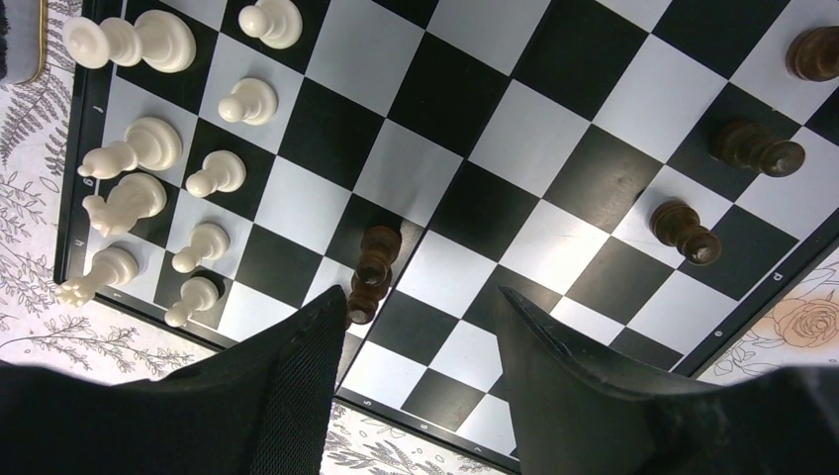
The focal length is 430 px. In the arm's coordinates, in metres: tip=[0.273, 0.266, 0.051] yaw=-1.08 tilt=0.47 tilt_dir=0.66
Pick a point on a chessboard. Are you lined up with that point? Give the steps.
Chessboard: at (497, 126)
Where the gripper would land: (427, 259)
Offset right in the picture: about 0.024 m
Offset up in the picture: about 0.054 m
Picture right, in the arm's axes = (cos(yaw), sin(yaw)) = (cos(-1.08), sin(-1.08)) = (0.471, -0.882)
Picture up, in the arm's axes = (-sin(yaw), cos(yaw)) = (0.882, 0.471)
Move = offset right * picture right + offset up * picture up = 0.024 * (0.471, -0.882) + 0.054 * (0.882, 0.471) = (0.059, 0.004) m
Goal = tip + move = (0.273, 0.266) + (0.059, 0.004) = (0.332, 0.270) m
Length of the move = sqrt(0.059^2 + 0.004^2) = 0.059 m
Lined up (within 0.02 m)? 0.059 >= 0.02, so no
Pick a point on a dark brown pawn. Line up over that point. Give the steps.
Dark brown pawn: at (680, 232)
Where the gripper would land: (427, 259)
Offset right in the picture: about 0.087 m
Offset up in the picture: about 0.021 m
Picture right, in the arm's axes = (cos(yaw), sin(yaw)) = (cos(-1.08), sin(-1.08)) = (0.471, -0.882)
Picture up, in the arm's axes = (-sin(yaw), cos(yaw)) = (0.882, 0.471)
Move = offset right * picture right + offset up * picture up = 0.087 * (0.471, -0.882) + 0.021 * (0.882, 0.471) = (0.059, -0.067) m
Goal = tip + move = (0.273, 0.266) + (0.059, -0.067) = (0.332, 0.199) m
Length of the move = sqrt(0.059^2 + (-0.067)^2) = 0.089 m
Lined up before the move (within 0.02 m)? 0.089 >= 0.02, so no
